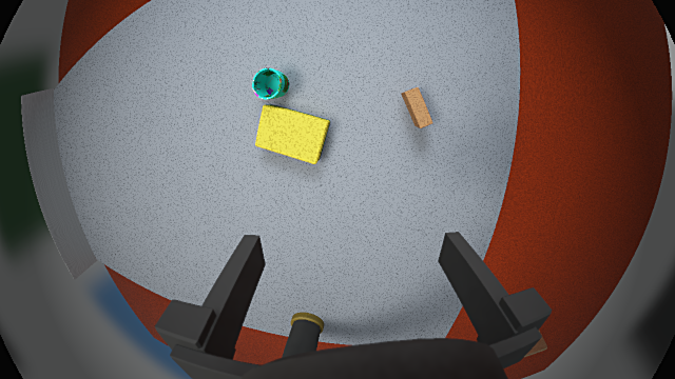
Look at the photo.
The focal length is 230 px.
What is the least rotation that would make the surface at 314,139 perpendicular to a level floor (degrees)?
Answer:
89
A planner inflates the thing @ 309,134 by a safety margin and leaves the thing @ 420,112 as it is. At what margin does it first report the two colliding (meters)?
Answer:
0.118
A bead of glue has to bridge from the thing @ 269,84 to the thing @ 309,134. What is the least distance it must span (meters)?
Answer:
0.010
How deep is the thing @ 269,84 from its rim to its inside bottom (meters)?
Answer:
0.038
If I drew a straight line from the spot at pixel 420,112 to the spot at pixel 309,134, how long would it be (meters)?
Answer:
0.163
